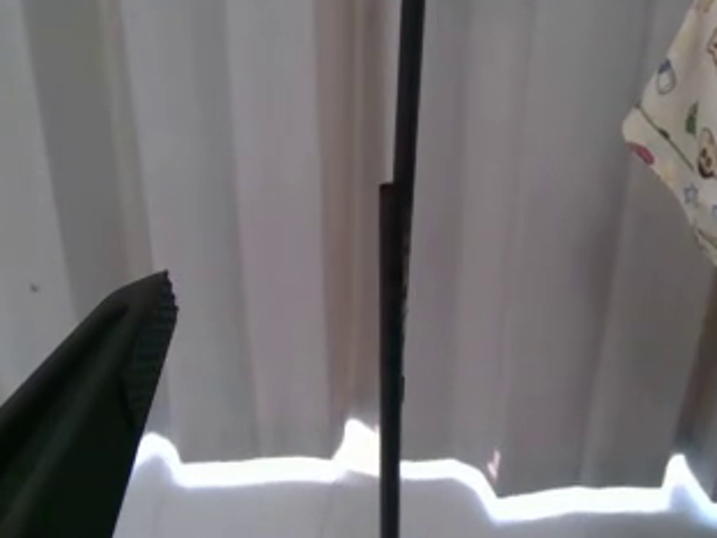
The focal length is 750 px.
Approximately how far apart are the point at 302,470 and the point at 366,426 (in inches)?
5.68

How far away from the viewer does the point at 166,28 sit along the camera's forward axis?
3.593 feet

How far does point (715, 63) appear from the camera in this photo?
0.753 m

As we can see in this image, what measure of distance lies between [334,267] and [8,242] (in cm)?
53.5

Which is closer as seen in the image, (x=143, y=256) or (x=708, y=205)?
(x=708, y=205)

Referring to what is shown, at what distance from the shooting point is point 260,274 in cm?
125.7

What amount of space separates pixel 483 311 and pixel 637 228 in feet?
0.912

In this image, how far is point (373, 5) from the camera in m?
1.075

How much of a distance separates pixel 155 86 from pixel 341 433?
69.4 centimetres

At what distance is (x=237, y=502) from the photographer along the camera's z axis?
4.355ft

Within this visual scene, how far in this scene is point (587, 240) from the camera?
1.165 m

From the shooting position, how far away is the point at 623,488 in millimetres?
1352

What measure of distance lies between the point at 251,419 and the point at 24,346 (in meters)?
0.420

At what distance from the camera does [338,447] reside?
1413mm

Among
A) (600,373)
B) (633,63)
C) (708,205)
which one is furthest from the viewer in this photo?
(600,373)

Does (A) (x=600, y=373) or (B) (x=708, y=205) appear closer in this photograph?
(B) (x=708, y=205)

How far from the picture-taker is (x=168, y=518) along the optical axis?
129.7 cm

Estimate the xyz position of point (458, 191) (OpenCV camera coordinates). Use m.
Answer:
(0.155, -0.116, 1.165)

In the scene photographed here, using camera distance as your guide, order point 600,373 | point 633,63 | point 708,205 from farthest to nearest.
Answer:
point 600,373
point 633,63
point 708,205

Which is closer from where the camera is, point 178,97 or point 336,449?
point 178,97

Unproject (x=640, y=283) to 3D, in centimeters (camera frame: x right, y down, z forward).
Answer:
(45.2, 2.6, 118.6)

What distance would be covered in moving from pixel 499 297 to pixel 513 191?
185mm

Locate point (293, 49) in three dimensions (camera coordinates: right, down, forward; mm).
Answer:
(-92, -307, 1085)
